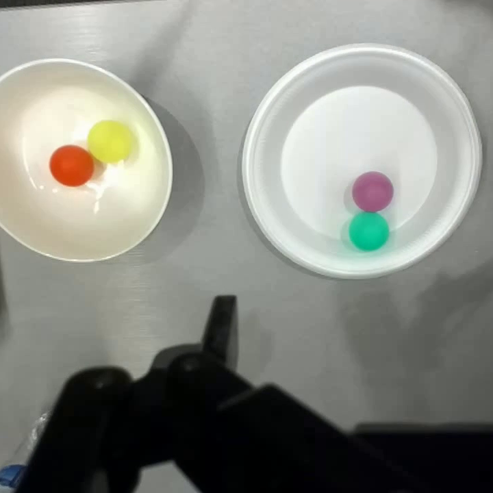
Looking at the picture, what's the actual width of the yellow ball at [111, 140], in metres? About 0.044 metres across.
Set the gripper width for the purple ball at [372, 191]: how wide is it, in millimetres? Looks like 39 millimetres.
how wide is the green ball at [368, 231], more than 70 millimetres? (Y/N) N
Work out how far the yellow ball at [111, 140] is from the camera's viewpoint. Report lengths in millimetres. The camera is 463 millimetres from the yellow ball at [111, 140].
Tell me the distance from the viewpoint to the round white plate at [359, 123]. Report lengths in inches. 19.2 inches, roughly.
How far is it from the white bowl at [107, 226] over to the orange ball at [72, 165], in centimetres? ~6.7 centimetres
